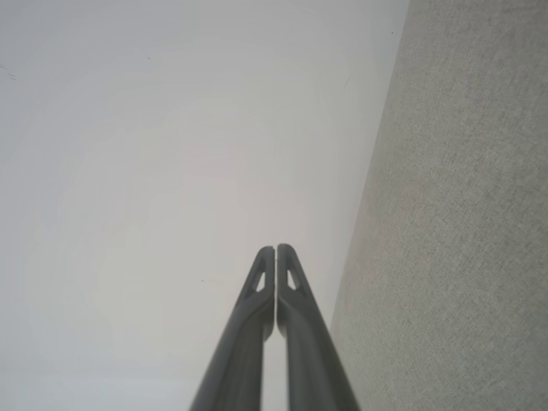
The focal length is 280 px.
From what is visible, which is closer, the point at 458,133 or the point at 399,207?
the point at 458,133

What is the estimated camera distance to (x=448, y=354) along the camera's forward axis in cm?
20.4

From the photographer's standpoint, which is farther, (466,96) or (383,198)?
(383,198)

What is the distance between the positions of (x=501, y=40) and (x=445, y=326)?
19.6 centimetres

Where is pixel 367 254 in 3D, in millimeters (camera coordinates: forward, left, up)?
(382, -127, -66)

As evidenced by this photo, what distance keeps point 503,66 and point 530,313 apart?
0.14m

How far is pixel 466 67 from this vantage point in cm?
19.8

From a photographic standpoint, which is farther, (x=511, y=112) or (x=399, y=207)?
(x=399, y=207)

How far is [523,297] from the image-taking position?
0.15 metres

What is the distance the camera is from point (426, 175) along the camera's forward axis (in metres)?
0.24

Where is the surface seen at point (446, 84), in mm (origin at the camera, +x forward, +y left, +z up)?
(221, -137, 96)

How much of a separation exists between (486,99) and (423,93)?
0.295 feet

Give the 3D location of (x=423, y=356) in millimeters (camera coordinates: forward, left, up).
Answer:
(235, -126, -128)

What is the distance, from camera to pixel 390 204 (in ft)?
1.04

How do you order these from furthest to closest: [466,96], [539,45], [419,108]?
[419,108]
[466,96]
[539,45]

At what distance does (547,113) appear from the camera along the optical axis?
13.6 centimetres

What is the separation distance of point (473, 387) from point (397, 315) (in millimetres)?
104

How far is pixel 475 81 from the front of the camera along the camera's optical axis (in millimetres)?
187

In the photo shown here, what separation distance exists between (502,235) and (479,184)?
0.120 ft

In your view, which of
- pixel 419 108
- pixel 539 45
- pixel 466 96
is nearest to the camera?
pixel 539 45

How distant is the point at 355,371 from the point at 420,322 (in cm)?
21.5

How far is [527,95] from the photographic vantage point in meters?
0.15

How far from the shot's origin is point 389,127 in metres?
0.34
